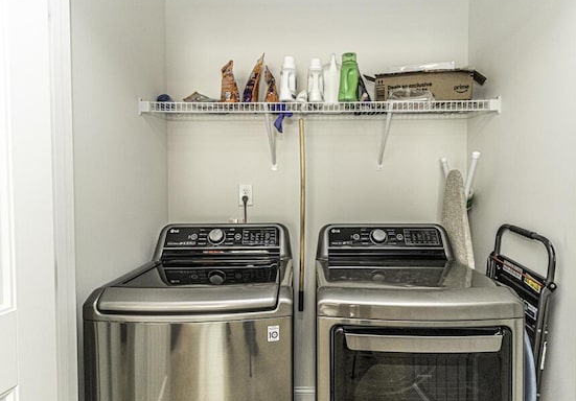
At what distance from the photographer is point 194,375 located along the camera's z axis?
1246mm

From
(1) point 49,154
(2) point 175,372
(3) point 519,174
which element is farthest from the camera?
(3) point 519,174

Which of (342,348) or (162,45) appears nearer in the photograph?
(342,348)

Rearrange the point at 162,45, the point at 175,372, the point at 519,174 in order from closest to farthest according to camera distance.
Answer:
the point at 175,372
the point at 519,174
the point at 162,45

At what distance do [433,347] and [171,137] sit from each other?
1458 millimetres

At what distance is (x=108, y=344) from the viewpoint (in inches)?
48.9

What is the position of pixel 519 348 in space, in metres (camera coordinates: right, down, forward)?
(0.66, 0.42, 1.25)

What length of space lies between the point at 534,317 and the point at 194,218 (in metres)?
1.44

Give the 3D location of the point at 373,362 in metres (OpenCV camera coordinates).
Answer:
(0.25, 0.48, 1.27)

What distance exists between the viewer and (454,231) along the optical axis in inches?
71.9

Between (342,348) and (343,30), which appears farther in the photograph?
(343,30)

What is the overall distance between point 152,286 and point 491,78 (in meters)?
1.55

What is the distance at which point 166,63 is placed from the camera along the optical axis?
2043mm

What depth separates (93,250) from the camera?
1.34m

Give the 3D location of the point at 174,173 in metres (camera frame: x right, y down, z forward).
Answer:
(-0.55, -0.13, 2.07)

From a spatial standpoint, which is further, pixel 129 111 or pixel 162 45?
pixel 162 45

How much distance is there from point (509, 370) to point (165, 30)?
6.35ft

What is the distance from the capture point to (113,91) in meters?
1.49

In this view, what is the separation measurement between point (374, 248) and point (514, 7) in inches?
40.9

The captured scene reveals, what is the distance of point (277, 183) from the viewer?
6.80 feet

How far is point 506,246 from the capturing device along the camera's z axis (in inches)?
66.0

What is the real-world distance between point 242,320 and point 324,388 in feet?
1.05

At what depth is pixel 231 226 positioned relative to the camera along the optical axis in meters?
1.85
